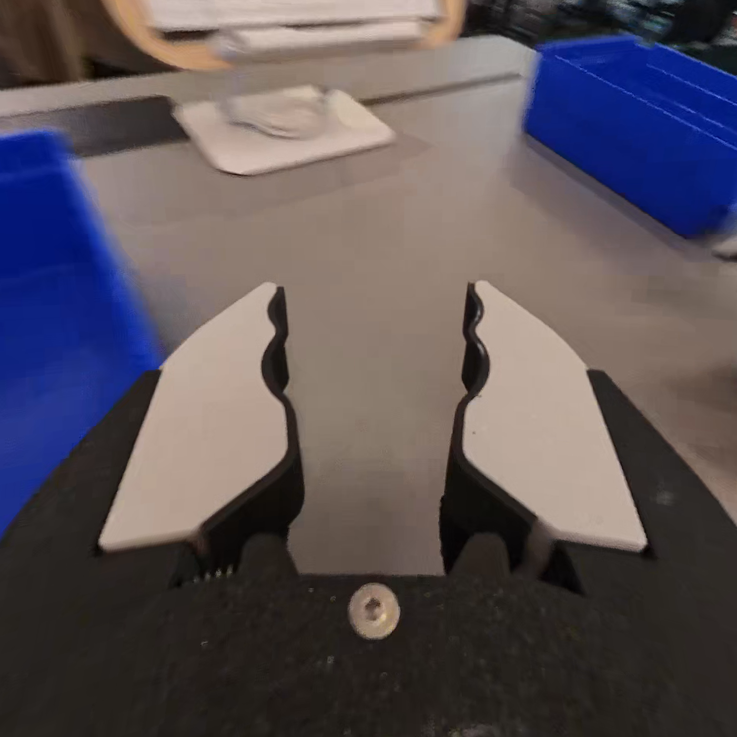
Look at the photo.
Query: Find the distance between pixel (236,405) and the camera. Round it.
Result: 8 centimeters
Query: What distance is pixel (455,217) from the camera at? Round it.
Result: 43 centimeters
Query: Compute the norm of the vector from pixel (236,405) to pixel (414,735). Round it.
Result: 6 centimeters
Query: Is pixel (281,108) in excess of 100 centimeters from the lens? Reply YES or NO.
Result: NO
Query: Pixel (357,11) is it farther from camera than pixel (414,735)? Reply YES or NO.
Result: YES
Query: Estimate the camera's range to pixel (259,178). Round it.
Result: 43 centimeters
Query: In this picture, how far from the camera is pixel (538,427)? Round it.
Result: 8 centimeters
